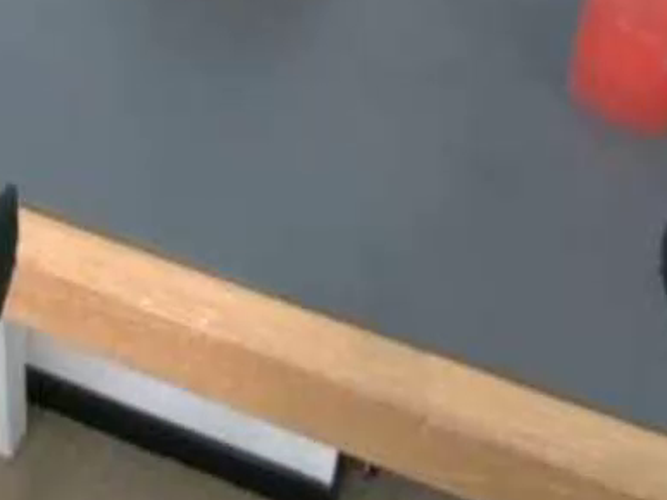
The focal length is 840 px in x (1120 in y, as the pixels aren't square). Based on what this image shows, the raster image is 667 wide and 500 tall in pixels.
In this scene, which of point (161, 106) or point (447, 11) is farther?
point (447, 11)

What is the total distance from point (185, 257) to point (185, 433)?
41.76 inches

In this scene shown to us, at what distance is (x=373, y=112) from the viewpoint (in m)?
0.366

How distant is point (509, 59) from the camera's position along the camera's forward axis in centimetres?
43.9

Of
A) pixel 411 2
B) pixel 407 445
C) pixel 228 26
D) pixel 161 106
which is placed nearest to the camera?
pixel 407 445

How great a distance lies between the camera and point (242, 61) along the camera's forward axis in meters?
0.373

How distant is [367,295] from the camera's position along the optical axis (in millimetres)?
279

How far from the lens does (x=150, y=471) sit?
1.276m

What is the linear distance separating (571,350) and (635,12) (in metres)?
0.160

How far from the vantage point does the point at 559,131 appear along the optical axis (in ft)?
1.289

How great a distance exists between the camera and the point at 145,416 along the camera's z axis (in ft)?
4.253

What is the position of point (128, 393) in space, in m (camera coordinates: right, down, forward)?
(-0.321, 0.166, 1.293)

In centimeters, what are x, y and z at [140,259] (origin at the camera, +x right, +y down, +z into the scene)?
(-6.3, 0.2, 26.8)

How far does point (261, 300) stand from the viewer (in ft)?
0.877

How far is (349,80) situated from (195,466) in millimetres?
989

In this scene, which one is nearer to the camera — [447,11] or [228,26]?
[228,26]

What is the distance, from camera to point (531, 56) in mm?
448

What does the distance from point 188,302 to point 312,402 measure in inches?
1.75

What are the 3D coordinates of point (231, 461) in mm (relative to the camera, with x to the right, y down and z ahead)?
(-160, 241, 1290)

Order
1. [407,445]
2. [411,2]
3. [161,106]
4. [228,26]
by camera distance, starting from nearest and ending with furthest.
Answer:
[407,445] < [161,106] < [228,26] < [411,2]

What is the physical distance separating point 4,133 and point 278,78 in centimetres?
12.3

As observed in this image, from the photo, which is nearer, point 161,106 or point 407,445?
point 407,445

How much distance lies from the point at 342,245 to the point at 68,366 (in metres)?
1.096
